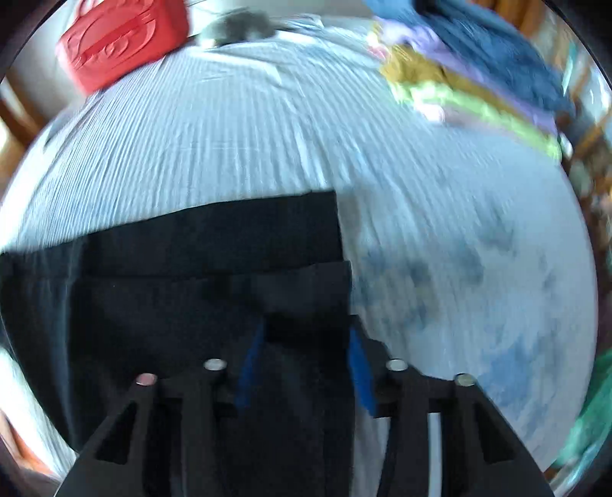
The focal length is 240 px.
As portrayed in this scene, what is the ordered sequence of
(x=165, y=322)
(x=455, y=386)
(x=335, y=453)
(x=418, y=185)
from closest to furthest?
(x=455, y=386), (x=335, y=453), (x=165, y=322), (x=418, y=185)

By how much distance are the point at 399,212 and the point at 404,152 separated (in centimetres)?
6.3

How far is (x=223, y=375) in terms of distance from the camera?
0.236ft

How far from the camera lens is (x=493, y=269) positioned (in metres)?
0.14

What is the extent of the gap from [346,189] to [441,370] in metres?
0.14

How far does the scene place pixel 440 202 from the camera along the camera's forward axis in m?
0.15

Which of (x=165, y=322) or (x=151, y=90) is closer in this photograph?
(x=165, y=322)

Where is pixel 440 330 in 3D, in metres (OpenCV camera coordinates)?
(0.087, 0.045, 0.126)

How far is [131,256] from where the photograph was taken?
0.485 feet

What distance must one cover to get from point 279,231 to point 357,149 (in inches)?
3.74

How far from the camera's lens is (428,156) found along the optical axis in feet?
0.56

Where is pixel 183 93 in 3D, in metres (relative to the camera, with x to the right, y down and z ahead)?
(-0.154, -0.214, 0.220)

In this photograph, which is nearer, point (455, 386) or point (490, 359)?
point (455, 386)

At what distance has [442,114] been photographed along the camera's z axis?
167 millimetres

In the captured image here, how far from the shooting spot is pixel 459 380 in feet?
0.21

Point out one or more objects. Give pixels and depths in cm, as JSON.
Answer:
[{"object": "trousers", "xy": [172, 291], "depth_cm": 13.8}]

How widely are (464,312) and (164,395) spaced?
0.17m

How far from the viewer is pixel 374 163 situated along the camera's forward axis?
167 millimetres
